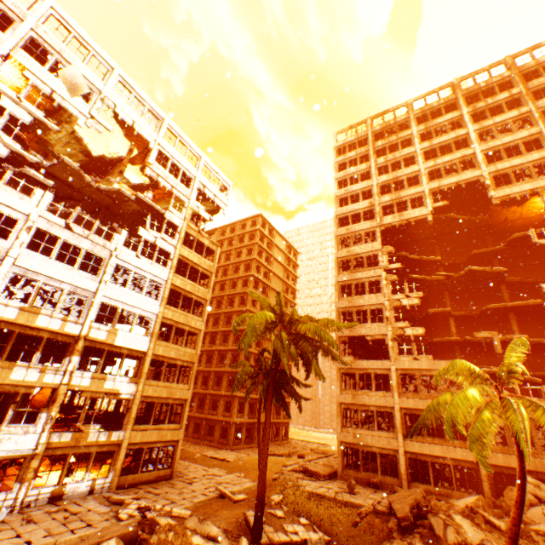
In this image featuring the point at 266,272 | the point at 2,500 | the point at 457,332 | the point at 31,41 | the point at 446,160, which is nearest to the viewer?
the point at 2,500

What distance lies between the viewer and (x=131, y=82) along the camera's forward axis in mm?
23812

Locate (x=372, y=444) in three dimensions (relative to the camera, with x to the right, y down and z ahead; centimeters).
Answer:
(812, 1400, 2212)

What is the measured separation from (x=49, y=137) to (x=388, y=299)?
1290 inches

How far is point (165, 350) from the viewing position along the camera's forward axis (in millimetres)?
22359

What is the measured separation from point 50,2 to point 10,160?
12214 millimetres

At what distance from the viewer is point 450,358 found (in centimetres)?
3362

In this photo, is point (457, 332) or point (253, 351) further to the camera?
point (253, 351)

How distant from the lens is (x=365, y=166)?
113 feet

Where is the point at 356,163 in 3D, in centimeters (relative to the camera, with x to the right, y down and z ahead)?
(1163, -1517, 3778)

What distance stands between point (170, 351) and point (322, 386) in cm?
5715

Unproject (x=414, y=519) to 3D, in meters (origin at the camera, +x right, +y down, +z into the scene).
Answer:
(7.91, 13.79, 15.20)

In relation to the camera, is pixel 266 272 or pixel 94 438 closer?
pixel 94 438

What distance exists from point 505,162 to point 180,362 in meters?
35.1

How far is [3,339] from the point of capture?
2388 centimetres

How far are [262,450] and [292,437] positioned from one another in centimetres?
4498

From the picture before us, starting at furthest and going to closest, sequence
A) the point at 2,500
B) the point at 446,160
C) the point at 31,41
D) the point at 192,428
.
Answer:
the point at 192,428 → the point at 446,160 → the point at 31,41 → the point at 2,500

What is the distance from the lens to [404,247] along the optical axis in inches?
1340

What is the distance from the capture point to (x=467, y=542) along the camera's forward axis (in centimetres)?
1205

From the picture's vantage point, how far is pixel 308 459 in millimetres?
28891

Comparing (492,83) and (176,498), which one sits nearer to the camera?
(176,498)

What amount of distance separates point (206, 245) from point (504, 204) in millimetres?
32950

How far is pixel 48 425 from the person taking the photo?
15203mm
